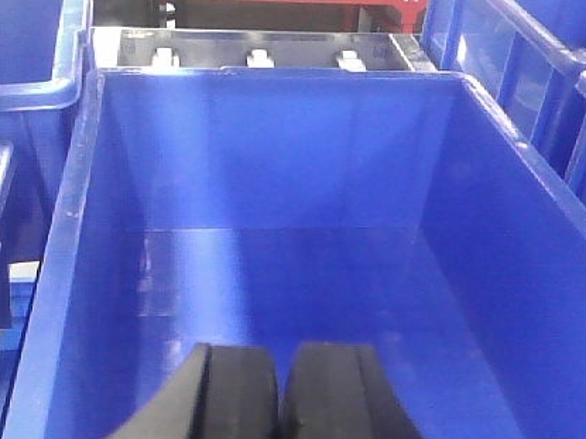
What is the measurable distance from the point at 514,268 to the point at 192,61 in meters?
0.670

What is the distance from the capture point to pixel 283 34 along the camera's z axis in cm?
115.2

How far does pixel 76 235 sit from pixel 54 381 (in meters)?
0.113

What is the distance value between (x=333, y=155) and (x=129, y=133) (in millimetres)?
194

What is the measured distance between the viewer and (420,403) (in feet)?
1.773

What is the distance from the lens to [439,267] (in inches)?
26.77

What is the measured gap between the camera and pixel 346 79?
0.632 metres

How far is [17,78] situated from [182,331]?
40.2 centimetres

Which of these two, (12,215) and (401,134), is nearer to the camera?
(12,215)

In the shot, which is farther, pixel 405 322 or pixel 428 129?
pixel 428 129

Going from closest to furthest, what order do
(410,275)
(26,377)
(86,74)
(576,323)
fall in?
(26,377) < (576,323) < (86,74) < (410,275)

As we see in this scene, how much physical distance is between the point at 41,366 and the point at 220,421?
24.9cm

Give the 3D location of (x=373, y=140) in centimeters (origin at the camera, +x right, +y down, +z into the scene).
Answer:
(7.6, -7.5, 67.0)

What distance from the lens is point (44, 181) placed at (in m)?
0.541

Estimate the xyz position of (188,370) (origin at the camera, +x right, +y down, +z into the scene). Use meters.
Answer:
(-0.016, 0.024, 0.108)

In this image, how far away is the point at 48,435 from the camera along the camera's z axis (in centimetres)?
29.9

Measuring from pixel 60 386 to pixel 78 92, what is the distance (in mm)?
278

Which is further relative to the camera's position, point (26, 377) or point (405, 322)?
point (405, 322)

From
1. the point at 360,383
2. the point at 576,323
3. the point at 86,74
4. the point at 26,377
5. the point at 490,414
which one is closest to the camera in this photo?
the point at 360,383

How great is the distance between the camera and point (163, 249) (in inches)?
26.45

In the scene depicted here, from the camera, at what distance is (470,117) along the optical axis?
623 millimetres

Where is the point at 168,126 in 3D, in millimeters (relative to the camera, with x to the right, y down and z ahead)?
(-113, -84, 630)

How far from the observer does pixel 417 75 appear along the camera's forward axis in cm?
64.2
